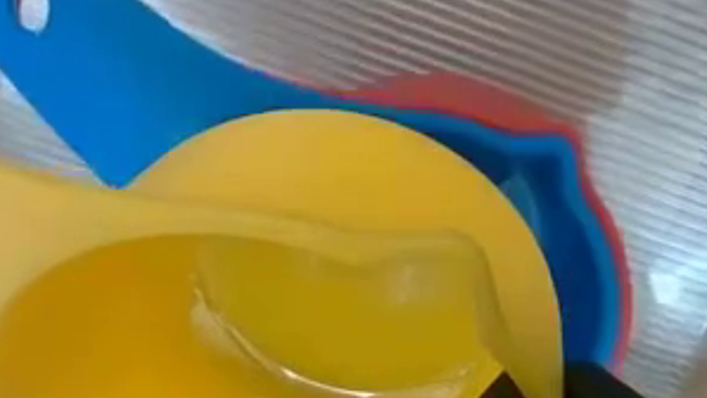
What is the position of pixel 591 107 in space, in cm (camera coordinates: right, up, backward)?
(6.1, 2.3, -19.2)

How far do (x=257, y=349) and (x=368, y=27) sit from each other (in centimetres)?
10.7

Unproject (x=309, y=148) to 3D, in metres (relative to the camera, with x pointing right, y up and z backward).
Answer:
(-0.004, 0.005, -0.083)

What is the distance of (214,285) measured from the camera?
4.36 inches

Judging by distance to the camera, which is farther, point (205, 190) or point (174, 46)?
point (174, 46)

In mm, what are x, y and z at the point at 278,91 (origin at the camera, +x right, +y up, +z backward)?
(-13, 19, -144)

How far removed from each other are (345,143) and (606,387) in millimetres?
43

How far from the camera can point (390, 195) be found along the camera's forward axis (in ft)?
0.268

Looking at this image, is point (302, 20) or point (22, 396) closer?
point (22, 396)

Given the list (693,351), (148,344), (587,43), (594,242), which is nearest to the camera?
(148,344)

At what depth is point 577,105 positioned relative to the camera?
0.192 m

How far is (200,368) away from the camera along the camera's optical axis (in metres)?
0.111

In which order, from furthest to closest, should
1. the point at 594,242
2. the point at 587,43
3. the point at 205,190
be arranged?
the point at 587,43, the point at 594,242, the point at 205,190

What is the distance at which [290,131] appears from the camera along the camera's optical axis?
0.275 feet

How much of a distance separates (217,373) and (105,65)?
0.067 m

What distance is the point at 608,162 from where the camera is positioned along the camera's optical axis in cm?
19.5

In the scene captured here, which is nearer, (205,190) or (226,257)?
(205,190)

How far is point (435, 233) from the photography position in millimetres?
81

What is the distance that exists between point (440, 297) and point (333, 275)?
1.5 cm

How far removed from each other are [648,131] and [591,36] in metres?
0.028

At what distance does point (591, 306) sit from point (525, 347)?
5.9 cm

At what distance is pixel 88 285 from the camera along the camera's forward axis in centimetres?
9.7

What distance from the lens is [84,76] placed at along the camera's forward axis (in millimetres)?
152
